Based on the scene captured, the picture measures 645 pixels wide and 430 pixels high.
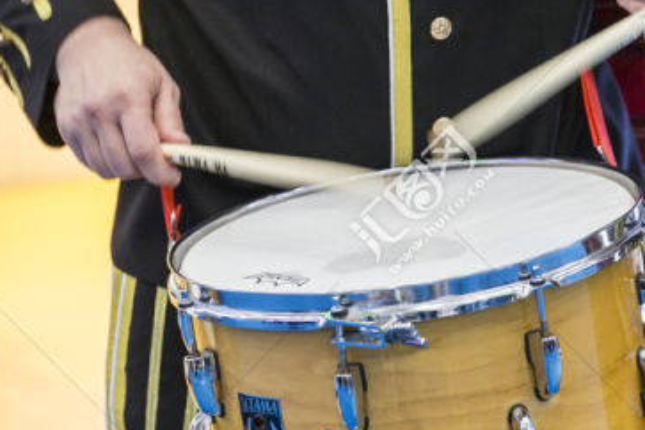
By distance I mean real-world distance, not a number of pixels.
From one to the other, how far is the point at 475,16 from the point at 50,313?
3.27 meters

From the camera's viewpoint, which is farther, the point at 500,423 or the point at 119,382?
the point at 119,382

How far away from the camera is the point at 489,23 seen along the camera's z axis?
49.3 inches

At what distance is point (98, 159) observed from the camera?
1.18 metres

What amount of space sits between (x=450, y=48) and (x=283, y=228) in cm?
20

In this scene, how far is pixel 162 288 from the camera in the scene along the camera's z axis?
130 centimetres

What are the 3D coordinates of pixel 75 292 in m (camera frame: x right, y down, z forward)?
(-0.70, 0.22, 4.57)

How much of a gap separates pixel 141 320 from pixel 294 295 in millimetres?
303

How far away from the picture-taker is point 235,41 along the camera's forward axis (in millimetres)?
1263

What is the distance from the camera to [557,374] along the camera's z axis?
106 cm

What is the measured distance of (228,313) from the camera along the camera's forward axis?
1067 mm

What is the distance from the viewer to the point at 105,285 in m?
4.65

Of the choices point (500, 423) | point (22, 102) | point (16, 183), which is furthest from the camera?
point (16, 183)

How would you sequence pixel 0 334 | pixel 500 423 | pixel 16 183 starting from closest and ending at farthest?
pixel 500 423 → pixel 0 334 → pixel 16 183

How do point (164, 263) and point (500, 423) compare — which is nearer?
point (500, 423)

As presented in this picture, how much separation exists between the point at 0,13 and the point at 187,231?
234mm

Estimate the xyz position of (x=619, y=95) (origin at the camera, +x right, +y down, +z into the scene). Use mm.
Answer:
(258, -104, 1366)

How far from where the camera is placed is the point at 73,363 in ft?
12.9

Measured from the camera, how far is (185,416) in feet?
4.26

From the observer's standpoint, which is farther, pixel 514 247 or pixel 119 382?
pixel 119 382

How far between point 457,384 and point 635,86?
19.9 inches

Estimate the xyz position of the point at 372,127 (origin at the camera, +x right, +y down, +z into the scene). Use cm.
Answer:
(4, -7, 124)

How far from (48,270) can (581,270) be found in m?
3.90
